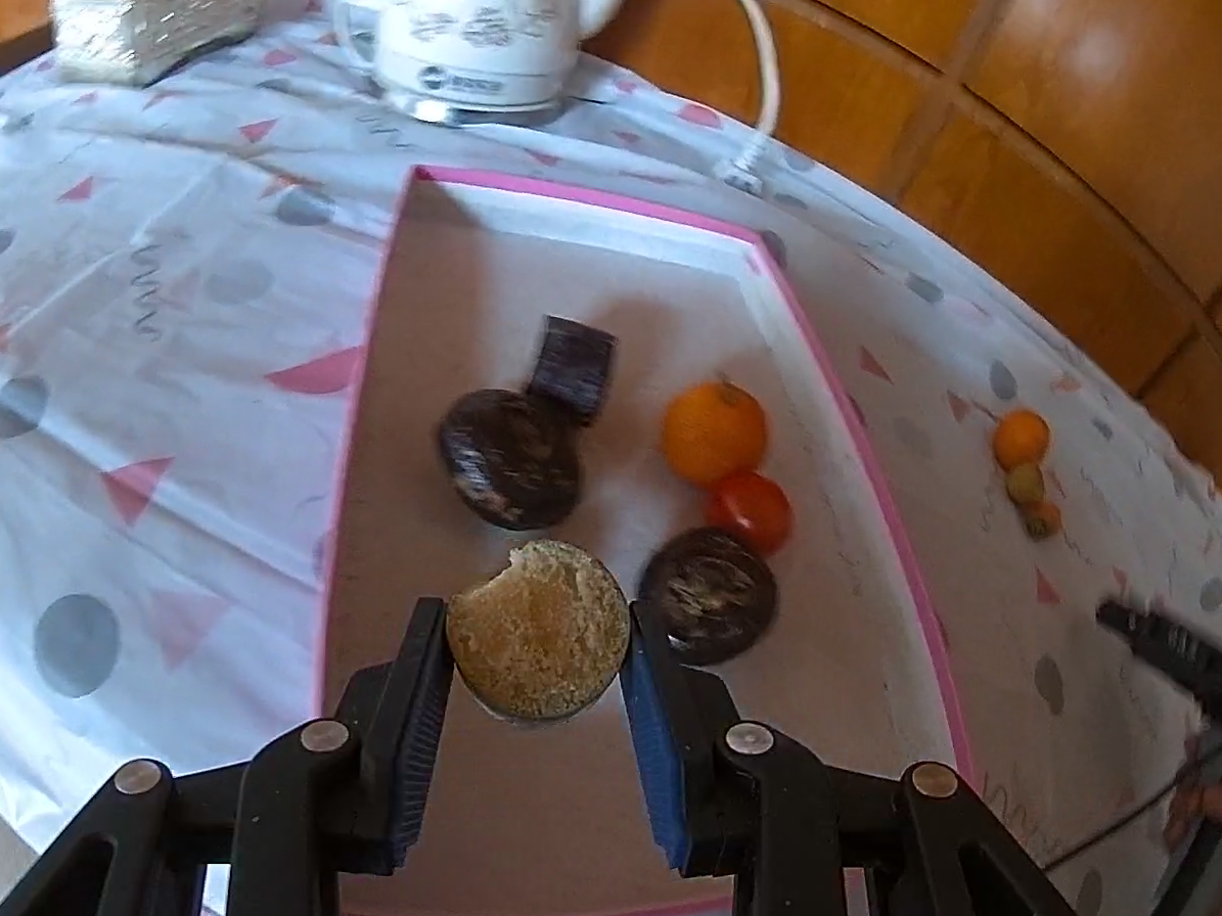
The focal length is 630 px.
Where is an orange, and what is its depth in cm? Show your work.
Pixel: (717, 428)
Edge pixels: (662, 452), (763, 410)
Size in the image = √((763 − 662)² + (452 − 410)²) = 109 px
Real size ≈ 3.8 cm
Distance from the camera = focal length × real size ÷ size in the image = 630 × 3.8 ÷ 109 = 22.0 cm
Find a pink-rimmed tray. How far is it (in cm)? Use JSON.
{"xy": [535, 826], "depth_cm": 13.8}
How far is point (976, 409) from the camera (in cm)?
33.7
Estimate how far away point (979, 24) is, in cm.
31.1
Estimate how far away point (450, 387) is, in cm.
22.3
